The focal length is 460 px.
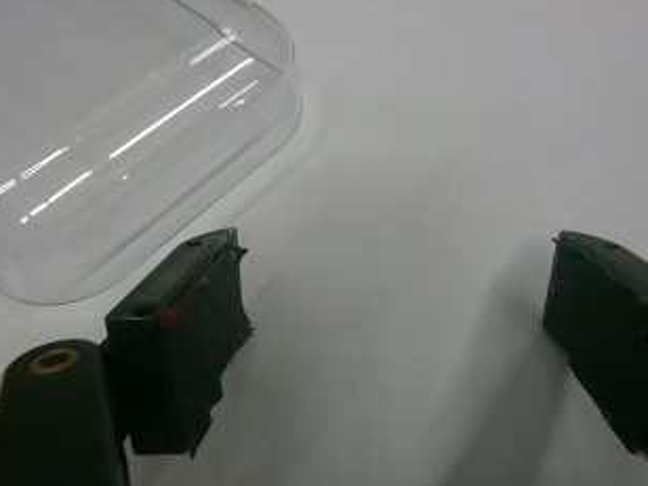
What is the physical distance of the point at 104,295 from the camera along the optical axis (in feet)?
0.380

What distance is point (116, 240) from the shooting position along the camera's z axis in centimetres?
11.9

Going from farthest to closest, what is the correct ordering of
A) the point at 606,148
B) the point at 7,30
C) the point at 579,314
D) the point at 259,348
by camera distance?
the point at 7,30, the point at 606,148, the point at 259,348, the point at 579,314

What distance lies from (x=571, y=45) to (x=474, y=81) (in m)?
0.038

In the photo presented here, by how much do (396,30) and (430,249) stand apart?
82 mm

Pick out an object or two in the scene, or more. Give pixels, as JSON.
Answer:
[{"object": "clear lid", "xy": [87, 129]}]

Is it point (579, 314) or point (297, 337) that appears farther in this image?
point (297, 337)

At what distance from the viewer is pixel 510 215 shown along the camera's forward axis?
11.7 cm

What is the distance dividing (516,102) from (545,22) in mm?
40

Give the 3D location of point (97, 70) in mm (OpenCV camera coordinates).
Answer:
(-71, -54, 148)

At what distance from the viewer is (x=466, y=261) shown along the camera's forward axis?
11.2 cm

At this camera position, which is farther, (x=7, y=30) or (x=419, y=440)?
(x=7, y=30)

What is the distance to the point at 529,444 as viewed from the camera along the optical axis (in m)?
0.092

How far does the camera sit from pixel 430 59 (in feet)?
0.473

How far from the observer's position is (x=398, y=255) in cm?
11.3

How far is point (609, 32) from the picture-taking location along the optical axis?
0.147m

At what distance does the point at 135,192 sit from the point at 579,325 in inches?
4.32

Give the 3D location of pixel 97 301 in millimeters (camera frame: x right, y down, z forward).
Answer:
(-55, 14, 115)
